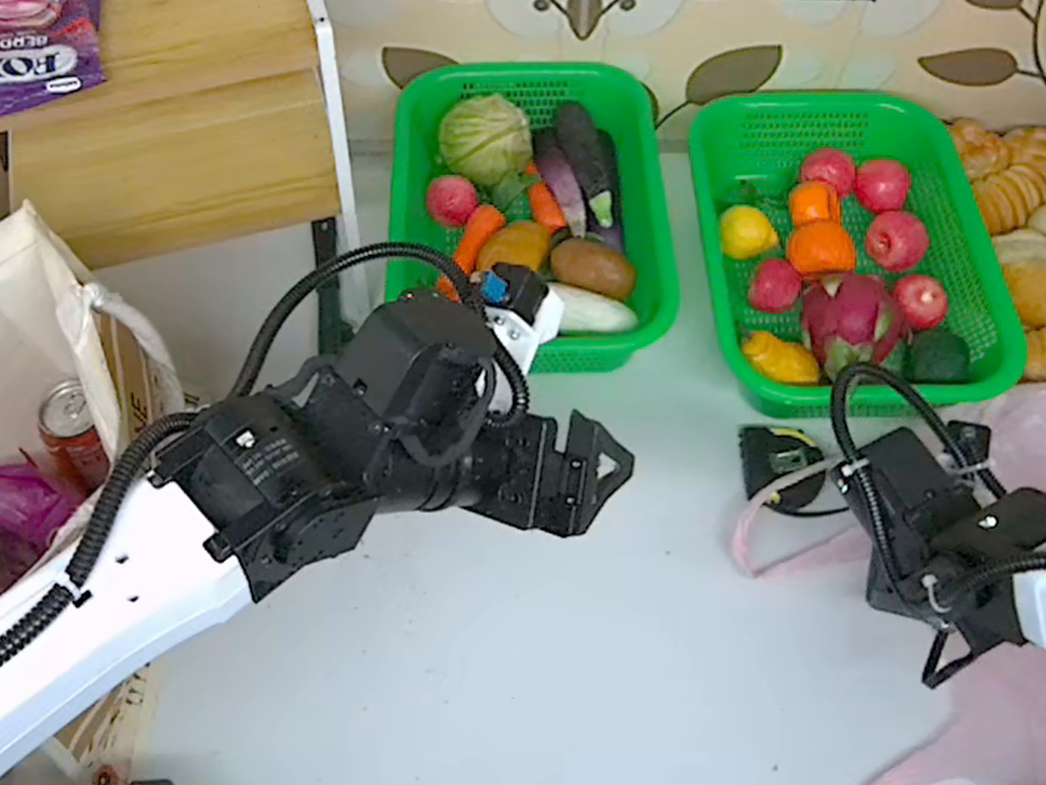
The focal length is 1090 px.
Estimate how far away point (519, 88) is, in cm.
118.0
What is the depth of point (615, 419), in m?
1.004
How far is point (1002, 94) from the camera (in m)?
1.200
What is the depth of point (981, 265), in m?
1.015
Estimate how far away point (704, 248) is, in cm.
102.2
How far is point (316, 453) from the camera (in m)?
0.518
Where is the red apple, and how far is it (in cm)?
(898, 243), 106.8 cm
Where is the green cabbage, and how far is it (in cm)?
(486, 135), 111.7 cm
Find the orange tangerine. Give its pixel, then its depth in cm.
(821, 246), 106.2 cm
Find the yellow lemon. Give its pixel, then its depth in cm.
(745, 233), 109.1 cm
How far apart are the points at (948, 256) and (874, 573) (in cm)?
38.0
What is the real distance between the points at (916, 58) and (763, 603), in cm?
61.1
